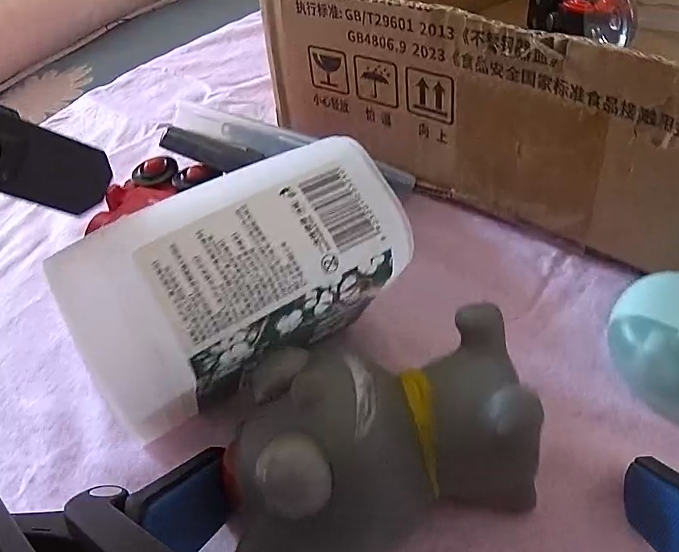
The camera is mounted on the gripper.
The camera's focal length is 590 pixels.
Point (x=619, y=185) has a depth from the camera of one hundred seventy-four millimetres.
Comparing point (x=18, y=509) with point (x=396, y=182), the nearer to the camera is point (x=18, y=509).
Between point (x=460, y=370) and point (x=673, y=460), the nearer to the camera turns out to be point (x=460, y=370).
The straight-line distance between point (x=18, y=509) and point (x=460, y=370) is one hundred thirty-four millimetres.
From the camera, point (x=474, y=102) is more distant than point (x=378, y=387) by eighty-three millimetres.
